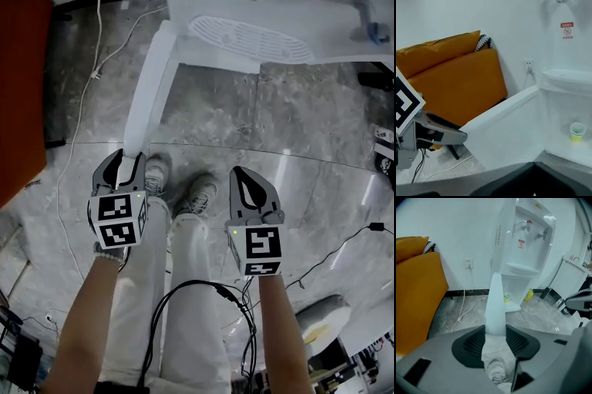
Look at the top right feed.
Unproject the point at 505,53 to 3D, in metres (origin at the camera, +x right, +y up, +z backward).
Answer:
(0.069, 0.313, -0.747)

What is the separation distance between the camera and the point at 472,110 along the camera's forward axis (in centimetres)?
75.2

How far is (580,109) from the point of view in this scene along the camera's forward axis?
0.398m

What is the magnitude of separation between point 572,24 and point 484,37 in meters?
0.699

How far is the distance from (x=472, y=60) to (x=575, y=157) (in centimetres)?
79.4

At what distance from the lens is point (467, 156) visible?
68.6cm

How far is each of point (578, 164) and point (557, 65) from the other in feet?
1.583

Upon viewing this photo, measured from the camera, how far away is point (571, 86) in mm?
232

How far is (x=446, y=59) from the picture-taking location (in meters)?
0.609

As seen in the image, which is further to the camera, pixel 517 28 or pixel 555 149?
pixel 517 28

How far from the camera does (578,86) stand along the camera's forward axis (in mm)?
213

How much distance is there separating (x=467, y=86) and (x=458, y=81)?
66 mm

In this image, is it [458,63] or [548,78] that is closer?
[548,78]

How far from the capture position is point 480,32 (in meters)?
0.820

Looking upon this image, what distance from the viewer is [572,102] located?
1.343 ft

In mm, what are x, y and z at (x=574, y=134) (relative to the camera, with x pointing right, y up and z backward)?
(350, -164, -369)

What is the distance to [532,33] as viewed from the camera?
0.875 feet

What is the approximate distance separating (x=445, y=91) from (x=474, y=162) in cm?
44.7

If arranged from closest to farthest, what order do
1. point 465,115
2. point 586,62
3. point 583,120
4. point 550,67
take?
point 586,62, point 550,67, point 583,120, point 465,115

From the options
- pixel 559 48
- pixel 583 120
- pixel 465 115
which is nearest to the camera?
pixel 559 48

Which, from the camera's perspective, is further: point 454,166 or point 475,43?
point 475,43

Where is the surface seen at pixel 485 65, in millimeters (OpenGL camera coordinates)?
(-62, 222, -766)

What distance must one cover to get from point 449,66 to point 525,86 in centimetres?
49.5
